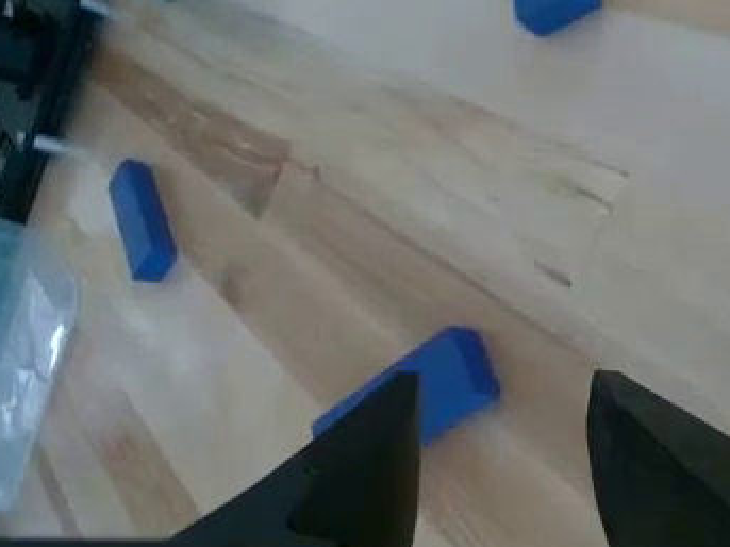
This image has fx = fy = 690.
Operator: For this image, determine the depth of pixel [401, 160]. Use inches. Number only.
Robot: 10.6
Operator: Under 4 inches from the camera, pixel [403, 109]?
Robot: no
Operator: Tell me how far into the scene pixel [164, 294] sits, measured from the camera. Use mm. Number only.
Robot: 390
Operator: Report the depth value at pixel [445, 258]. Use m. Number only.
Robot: 0.244
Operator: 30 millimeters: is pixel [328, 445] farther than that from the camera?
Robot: yes
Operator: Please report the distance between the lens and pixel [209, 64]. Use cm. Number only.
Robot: 39.5
